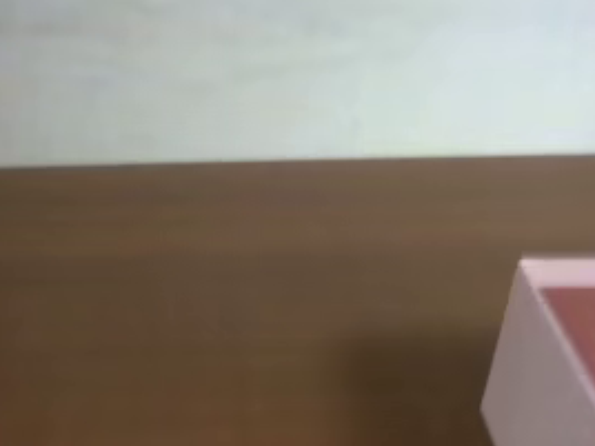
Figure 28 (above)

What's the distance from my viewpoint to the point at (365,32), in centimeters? 59.9
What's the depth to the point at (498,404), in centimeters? 34.5
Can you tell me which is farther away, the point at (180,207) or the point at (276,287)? point at (180,207)
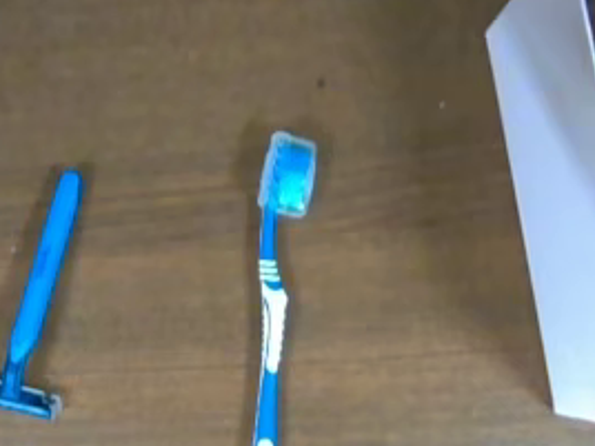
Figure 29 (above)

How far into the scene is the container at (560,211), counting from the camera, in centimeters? 30.0
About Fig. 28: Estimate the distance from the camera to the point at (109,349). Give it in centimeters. 40.4
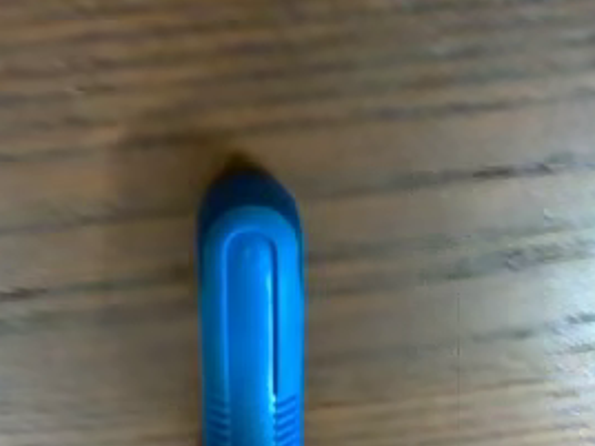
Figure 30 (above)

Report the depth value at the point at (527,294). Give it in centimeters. 8.4
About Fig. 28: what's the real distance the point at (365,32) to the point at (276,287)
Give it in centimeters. 24.5
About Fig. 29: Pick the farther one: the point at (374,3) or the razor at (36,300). point at (374,3)
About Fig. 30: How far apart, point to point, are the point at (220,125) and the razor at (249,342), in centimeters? 2.1
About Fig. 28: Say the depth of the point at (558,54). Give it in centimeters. 63.0
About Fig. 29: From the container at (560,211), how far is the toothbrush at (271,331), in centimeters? 13.3
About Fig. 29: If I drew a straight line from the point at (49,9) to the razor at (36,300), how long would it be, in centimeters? 14.6
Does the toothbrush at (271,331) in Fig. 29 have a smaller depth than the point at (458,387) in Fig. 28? yes
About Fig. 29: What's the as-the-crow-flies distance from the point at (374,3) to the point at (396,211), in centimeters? 10.6
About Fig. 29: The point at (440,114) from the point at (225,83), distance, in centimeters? 10.6
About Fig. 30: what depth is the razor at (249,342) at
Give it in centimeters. 7.0
